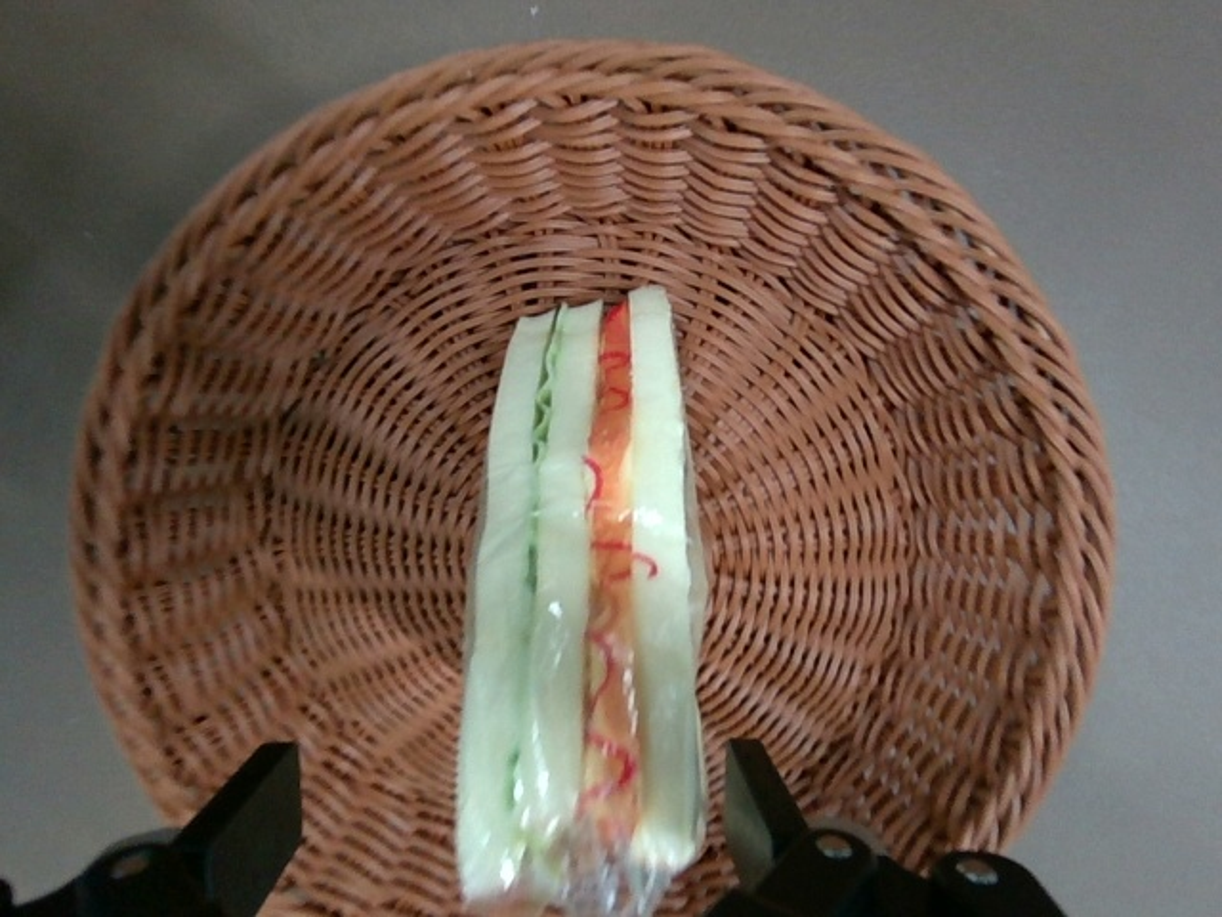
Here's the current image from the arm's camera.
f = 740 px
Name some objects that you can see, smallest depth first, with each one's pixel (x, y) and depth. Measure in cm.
- wrapped sandwich: [581, 768], 15.2 cm
- brown wicker basket: [905, 490], 24.2 cm

